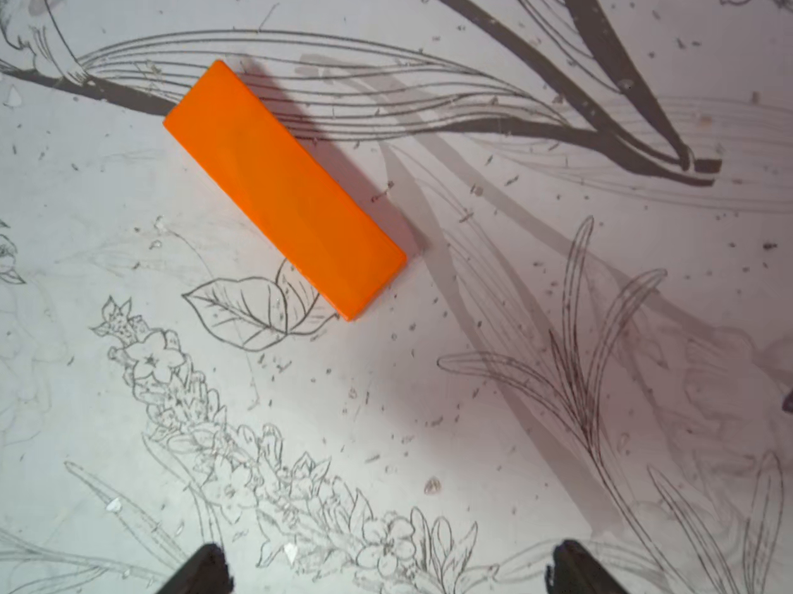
Tell me if the orange bar at (291, 198) would slide into a 1.9 inches opening without touching the sides. Answer yes or no. Answer: Yes.
How long is the orange bar at (291, 198) in reality, in inches? Answer: It's 3.5 inches long.
